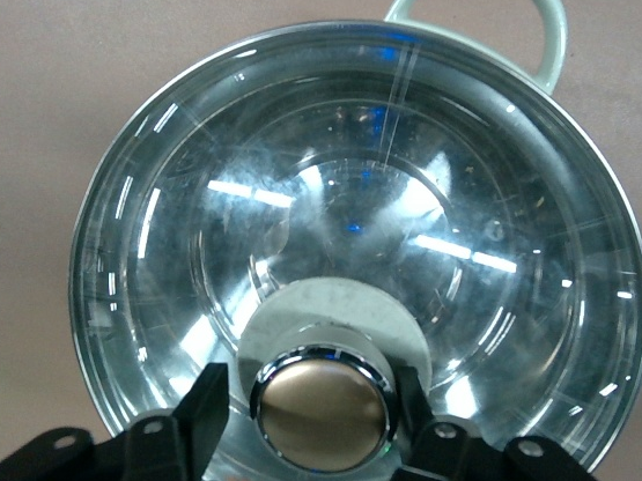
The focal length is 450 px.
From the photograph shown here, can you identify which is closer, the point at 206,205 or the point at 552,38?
the point at 552,38

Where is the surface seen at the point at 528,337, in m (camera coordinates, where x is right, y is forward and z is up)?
(0.096, 0.204, -0.045)

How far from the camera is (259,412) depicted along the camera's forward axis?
0.447 feet

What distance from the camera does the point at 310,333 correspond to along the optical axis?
0.467ft

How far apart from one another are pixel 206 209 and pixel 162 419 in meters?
0.117

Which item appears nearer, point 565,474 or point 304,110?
point 565,474

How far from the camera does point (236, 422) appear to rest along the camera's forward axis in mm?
189

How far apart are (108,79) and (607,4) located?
0.323m

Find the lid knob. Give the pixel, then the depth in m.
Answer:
(322,407), 0.132 m

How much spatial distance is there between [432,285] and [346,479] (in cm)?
10.1

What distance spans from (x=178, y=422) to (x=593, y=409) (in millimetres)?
163

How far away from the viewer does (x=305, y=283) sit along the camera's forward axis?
150mm

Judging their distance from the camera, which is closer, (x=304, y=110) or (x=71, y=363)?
(x=304, y=110)

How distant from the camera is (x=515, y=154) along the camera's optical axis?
0.176m

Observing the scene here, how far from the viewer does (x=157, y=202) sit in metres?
0.203

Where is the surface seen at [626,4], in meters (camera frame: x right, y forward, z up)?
(0.181, 0.255, 0.141)

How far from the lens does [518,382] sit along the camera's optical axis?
0.206 metres

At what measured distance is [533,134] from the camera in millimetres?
163
